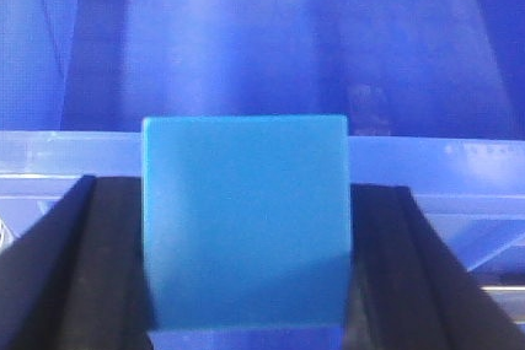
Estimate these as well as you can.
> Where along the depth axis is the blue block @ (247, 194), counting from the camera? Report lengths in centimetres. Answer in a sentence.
Seen from the camera, the blue block @ (247, 194) lies at a depth of 9.9 centimetres.
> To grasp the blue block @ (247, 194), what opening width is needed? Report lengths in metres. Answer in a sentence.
To grasp the blue block @ (247, 194), the gripper must open about 0.033 metres.
